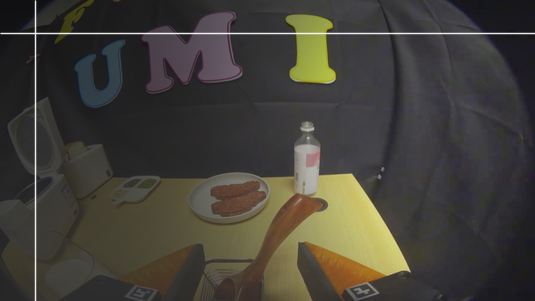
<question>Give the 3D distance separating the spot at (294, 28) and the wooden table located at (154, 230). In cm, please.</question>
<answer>Measured point to point, the spot at (294, 28) and the wooden table located at (154, 230) are 76.2 centimeters apart.</answer>
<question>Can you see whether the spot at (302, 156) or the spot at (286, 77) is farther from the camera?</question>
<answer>Of the two, the spot at (302, 156) and the spot at (286, 77), the farther is the spot at (286, 77).</answer>
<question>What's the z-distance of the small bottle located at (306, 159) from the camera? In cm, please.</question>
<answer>The distance from the camera to the small bottle located at (306, 159) comes out to 40.0 centimeters.</answer>
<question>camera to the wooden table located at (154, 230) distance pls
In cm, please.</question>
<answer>In this image, the depth of the wooden table located at (154, 230) is roughly 32.9 centimeters.</answer>
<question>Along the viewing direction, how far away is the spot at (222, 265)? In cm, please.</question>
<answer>Measured from the camera, the spot at (222, 265) is 25.1 centimeters away.</answer>
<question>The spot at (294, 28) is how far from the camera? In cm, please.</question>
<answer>The range from the camera to the spot at (294, 28) is 50.6 centimeters.</answer>
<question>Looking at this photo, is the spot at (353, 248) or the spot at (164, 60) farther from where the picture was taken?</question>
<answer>Ranking the spot at (353, 248) and the spot at (164, 60) by depth, the farther comes out as the spot at (164, 60).</answer>
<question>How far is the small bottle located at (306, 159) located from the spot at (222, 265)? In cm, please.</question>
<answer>As the crow flies, the small bottle located at (306, 159) to the spot at (222, 265) is 28.4 centimeters.</answer>
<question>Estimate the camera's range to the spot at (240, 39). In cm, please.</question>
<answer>By my estimate, the spot at (240, 39) is 51.5 centimeters from the camera.</answer>
